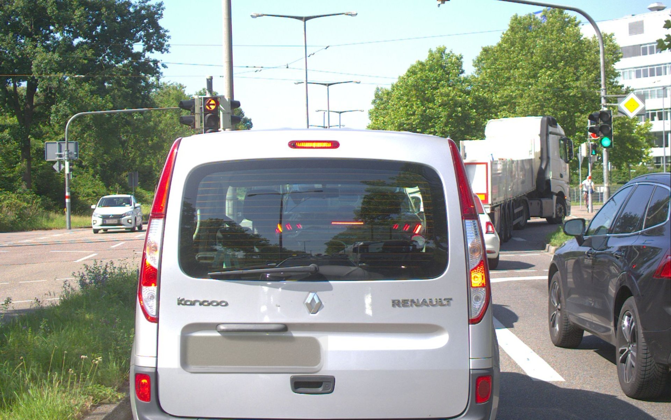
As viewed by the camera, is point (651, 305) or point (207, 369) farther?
point (651, 305)

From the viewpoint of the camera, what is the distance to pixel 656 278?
7933mm

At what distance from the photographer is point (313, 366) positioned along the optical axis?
5.45m

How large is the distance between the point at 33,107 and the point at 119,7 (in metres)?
8.61

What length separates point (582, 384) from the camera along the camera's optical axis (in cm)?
932

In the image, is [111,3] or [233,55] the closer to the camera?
[233,55]

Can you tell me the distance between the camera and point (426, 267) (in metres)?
5.49

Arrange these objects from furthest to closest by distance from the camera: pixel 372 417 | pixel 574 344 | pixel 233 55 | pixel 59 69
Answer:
pixel 59 69
pixel 233 55
pixel 574 344
pixel 372 417

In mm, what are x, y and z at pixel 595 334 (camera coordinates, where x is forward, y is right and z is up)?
(10493, 2297, -1118)

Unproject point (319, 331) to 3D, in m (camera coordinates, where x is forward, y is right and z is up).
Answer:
(5.30, -0.06, -0.55)

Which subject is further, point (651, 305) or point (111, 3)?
point (111, 3)

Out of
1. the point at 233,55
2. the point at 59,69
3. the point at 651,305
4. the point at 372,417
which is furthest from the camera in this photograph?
the point at 59,69

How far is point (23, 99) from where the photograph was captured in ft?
241

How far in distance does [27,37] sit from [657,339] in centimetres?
6712

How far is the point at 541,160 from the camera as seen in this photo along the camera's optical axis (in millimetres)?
41219

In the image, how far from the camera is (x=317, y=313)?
5178 mm

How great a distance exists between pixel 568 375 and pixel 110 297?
5680 millimetres

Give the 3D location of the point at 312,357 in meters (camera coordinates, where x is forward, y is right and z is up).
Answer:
(5.49, -0.09, -0.69)

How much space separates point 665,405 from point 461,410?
10.4 ft

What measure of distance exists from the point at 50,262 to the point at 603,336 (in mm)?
20129

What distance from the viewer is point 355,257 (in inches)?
212

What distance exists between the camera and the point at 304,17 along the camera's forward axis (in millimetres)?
59825

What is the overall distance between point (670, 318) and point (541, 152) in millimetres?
33589
